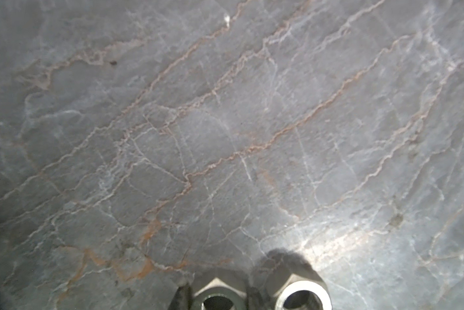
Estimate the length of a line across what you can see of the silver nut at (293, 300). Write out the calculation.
Actual span ≈ 2.3 cm
Edges: (273, 307), (328, 291)
Apparent span = √((328 − 273)² + (307 − 291)²) = 57 px
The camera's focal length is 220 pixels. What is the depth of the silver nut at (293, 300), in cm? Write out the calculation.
Depth = focal length × actual span ÷ apparent span = 220 × 2.3 ÷ 57 = 8.9 cm
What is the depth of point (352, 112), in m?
0.09
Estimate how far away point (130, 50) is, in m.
0.09
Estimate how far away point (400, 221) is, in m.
0.10
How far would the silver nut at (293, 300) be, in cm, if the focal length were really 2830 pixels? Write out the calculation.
Depth = focal length × actual span ÷ apparent span = 2830 × 2.3 ÷ 57 = 114.2 cm
